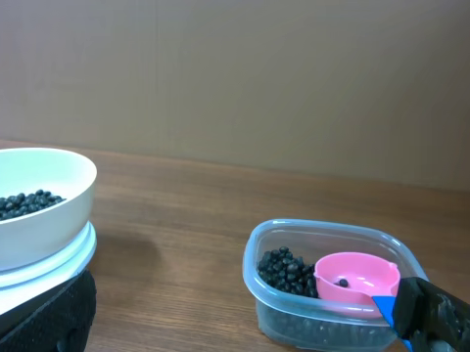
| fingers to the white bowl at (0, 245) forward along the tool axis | 0.135 meters. |
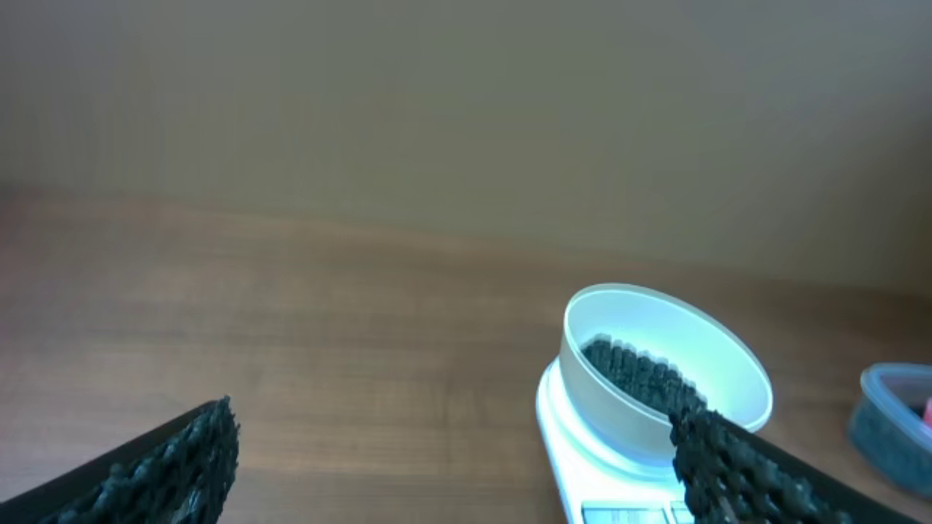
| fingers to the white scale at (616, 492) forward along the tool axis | 0.169 meters. |
